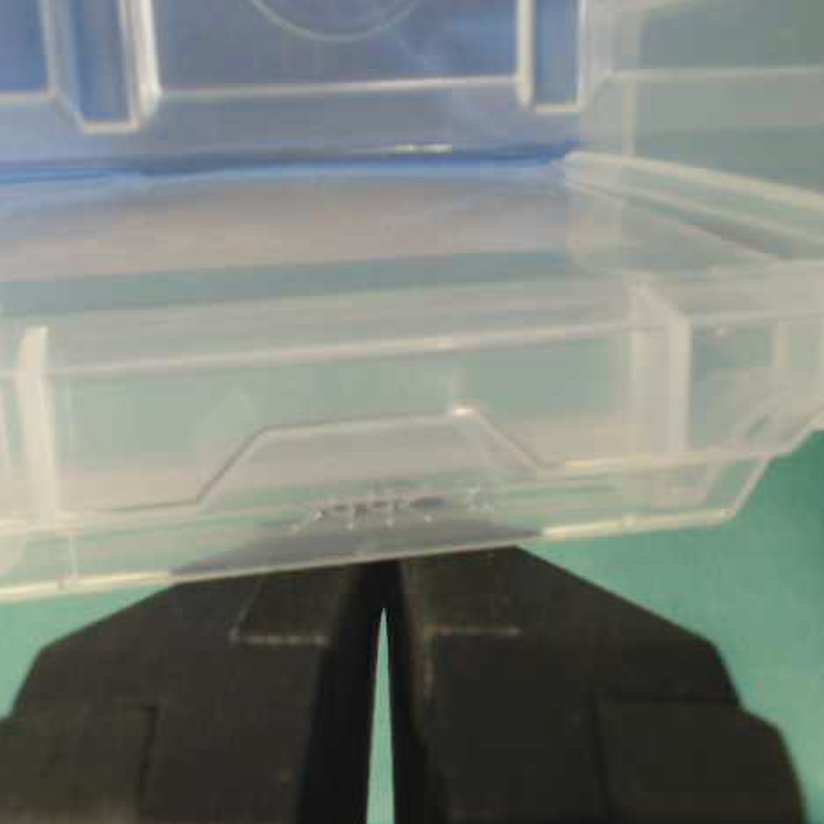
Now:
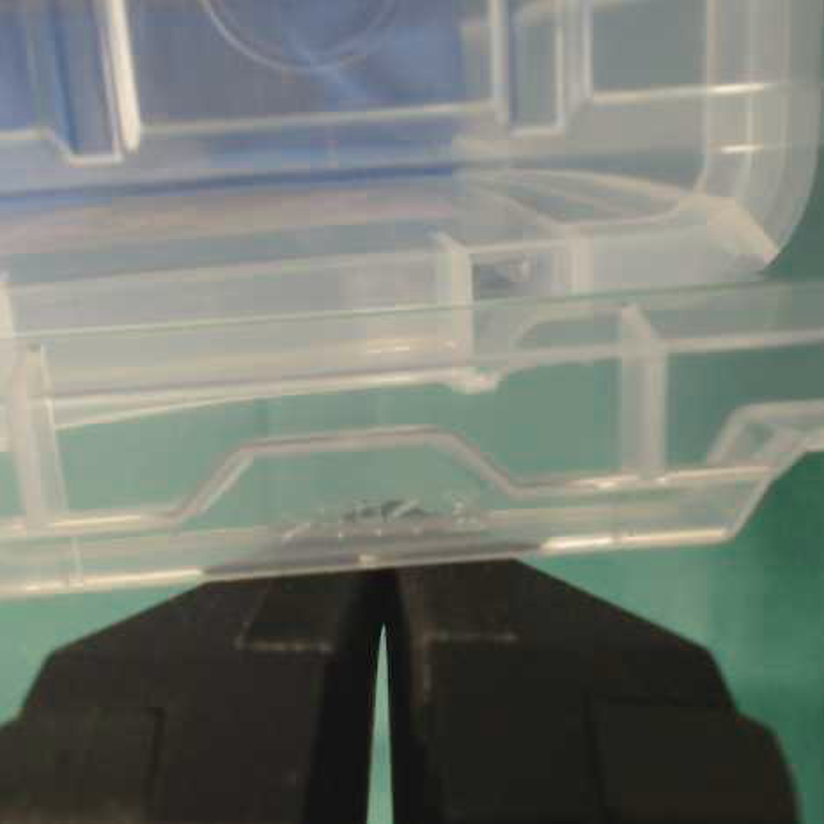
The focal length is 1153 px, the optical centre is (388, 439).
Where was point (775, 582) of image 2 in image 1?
out of view
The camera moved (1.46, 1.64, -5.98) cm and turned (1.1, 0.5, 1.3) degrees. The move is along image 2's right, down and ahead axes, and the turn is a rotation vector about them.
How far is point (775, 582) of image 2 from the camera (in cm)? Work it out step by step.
Match in image 1: out of view, so can't triangulate
Depth ≈ 36.0 cm
